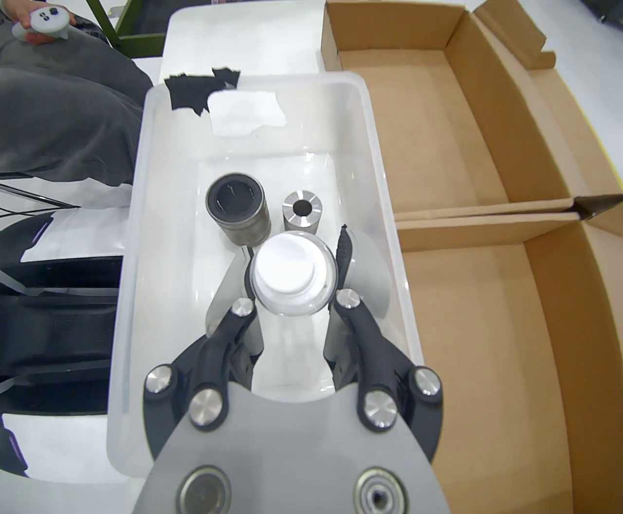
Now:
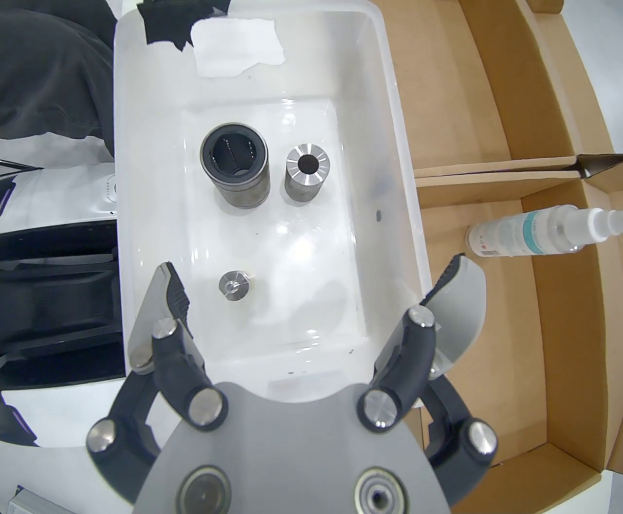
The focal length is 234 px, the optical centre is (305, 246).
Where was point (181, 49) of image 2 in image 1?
[199, 114]
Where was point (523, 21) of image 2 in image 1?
[509, 77]
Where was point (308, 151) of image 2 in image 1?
[300, 196]
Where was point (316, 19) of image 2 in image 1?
[310, 90]
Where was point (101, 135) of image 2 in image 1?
[132, 183]
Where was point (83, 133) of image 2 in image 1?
[118, 181]
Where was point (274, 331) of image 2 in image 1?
[264, 371]
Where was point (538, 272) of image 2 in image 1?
[549, 319]
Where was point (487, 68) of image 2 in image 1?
[479, 121]
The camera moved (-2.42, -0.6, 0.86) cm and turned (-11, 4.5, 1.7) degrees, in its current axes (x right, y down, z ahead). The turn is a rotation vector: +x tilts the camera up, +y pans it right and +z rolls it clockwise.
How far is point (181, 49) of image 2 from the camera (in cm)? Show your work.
Same point in image 1: (199, 114)
Lens distortion: too large to triangulate
Depth by eye ≈ 18.1 cm
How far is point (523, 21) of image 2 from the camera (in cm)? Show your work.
Same point in image 1: (509, 77)
Lens distortion: too large to triangulate
Depth by eye ≈ 22.7 cm
